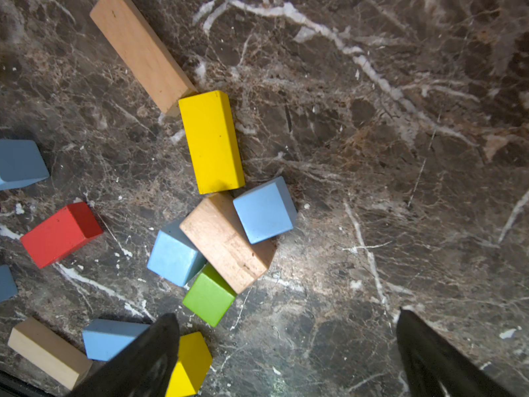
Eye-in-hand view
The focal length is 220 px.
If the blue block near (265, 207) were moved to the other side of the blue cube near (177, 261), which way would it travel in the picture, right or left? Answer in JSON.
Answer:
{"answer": "left"}
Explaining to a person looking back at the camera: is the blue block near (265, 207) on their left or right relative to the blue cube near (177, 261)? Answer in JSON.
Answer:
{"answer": "left"}
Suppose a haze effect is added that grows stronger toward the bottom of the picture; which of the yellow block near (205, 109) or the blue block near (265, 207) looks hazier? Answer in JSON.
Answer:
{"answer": "the blue block"}
